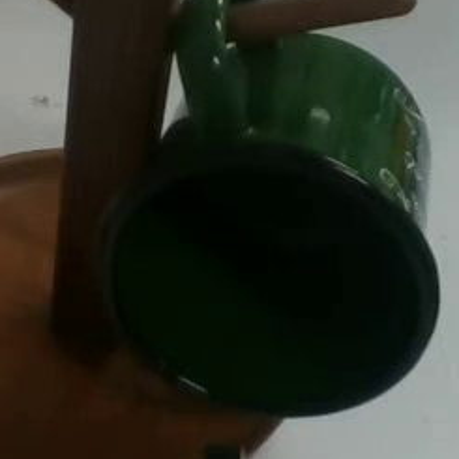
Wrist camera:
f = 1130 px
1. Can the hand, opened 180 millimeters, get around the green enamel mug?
yes
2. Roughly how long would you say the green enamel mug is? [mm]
about 105 millimeters
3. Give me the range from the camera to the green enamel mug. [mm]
about 343 millimeters
